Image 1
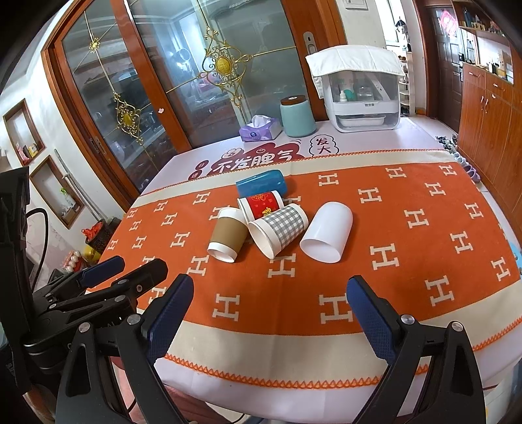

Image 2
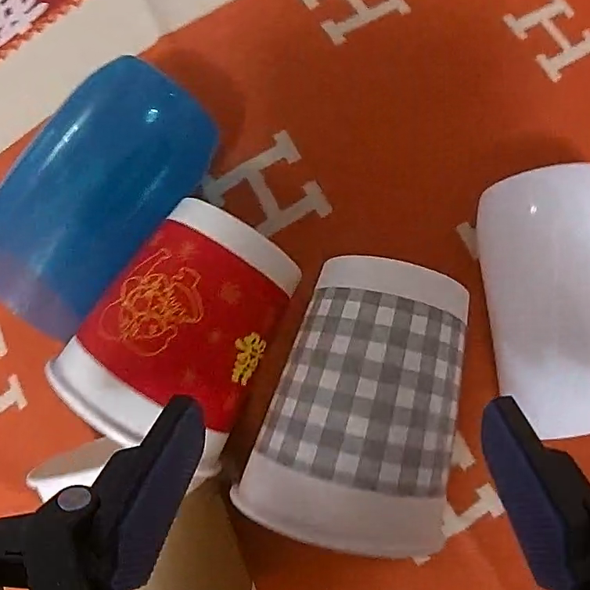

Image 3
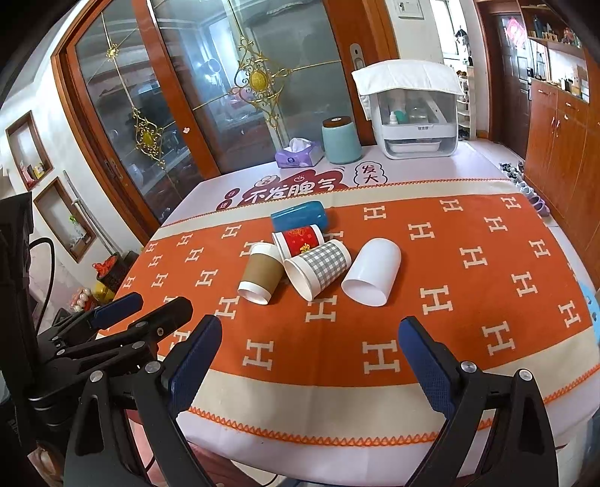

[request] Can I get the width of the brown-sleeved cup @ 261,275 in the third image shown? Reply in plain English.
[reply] The brown-sleeved cup @ 261,275 in the third image shown is roughly 6.2 centimeters across.
